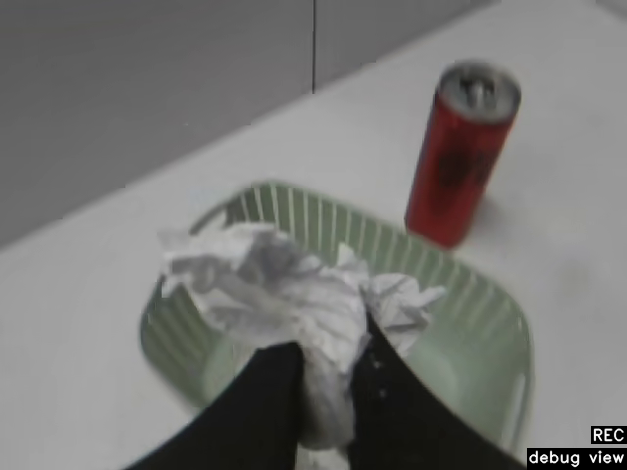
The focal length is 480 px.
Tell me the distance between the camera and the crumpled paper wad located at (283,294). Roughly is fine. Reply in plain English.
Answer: Roughly 10cm.
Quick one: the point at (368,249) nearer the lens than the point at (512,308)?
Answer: No.
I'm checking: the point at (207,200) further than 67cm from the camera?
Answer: No.
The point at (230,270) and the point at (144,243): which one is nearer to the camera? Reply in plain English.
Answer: The point at (230,270) is closest.
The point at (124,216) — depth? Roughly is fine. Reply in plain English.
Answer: Somewhere near 43cm.
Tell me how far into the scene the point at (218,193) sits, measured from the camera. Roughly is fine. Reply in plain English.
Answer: The camera is 45cm from the point at (218,193).
